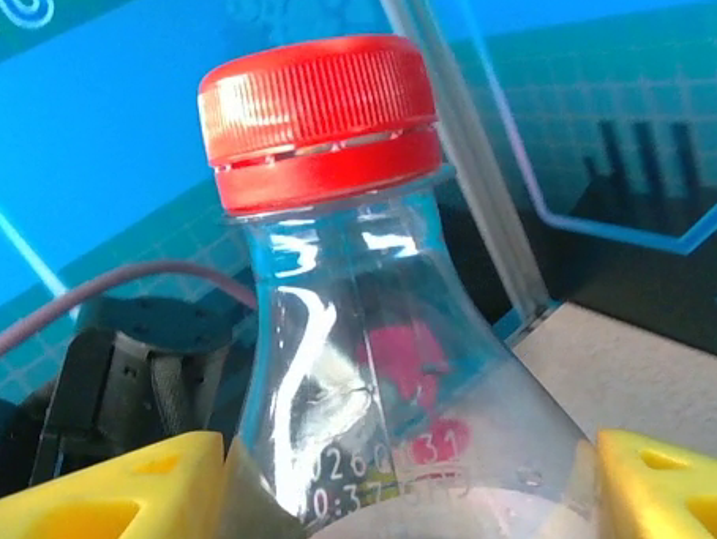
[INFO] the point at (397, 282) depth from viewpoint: 8.4 centimetres
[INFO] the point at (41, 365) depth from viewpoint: 65.6 centimetres
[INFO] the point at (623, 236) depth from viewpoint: 69.8 centimetres
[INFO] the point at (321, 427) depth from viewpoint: 8.1 centimetres
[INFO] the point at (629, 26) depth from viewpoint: 52.8 centimetres
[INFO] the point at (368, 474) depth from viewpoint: 7.8 centimetres
